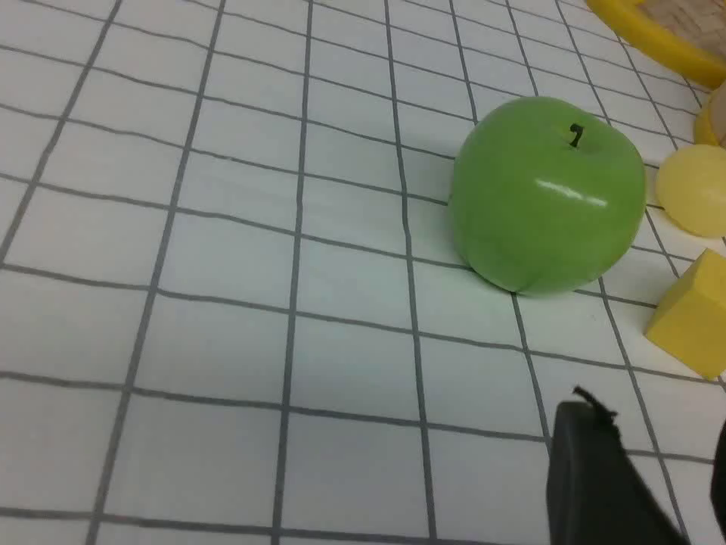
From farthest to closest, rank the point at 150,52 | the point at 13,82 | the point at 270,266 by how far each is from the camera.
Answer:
the point at 150,52 > the point at 13,82 > the point at 270,266

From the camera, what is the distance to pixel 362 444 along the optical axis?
22.0cm

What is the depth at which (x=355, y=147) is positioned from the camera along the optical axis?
1.063 ft

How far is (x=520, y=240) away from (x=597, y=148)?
0.151 feet

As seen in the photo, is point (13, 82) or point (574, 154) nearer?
point (574, 154)

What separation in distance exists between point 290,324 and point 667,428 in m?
0.15

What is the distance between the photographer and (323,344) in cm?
24.2

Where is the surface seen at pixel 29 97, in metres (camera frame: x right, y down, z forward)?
(-0.133, -0.070, 0.282)

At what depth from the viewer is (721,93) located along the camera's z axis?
42.7cm

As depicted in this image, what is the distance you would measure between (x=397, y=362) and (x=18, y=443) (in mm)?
120

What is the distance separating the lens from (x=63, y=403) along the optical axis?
0.20 meters

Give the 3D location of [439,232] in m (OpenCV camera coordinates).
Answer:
(0.034, -0.018, 0.302)

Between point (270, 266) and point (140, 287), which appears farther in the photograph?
point (270, 266)

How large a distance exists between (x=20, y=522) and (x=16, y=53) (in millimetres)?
205

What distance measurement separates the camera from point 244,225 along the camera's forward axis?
0.27m

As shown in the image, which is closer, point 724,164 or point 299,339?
point 299,339

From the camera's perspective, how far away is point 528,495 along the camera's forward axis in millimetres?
225

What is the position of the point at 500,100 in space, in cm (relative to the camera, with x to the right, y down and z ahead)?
(8.0, -10.1, 39.7)

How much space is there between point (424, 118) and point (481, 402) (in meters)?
0.17

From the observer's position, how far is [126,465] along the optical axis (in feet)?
0.64

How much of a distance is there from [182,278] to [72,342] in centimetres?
4.3

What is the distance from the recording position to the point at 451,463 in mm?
224

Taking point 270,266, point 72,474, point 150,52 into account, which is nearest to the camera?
point 72,474
